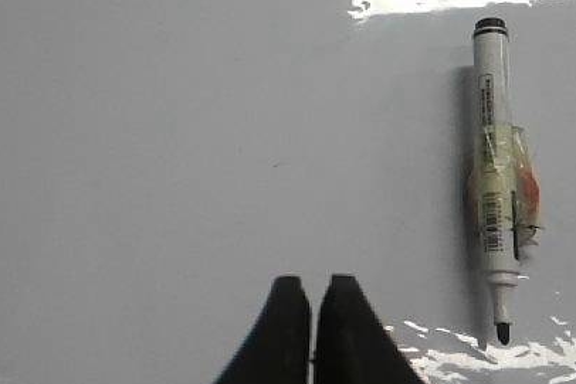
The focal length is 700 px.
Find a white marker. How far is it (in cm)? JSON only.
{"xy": [494, 155], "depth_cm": 28.5}
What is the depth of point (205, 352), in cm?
28.4
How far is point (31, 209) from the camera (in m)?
0.30
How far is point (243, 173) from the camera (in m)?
0.31
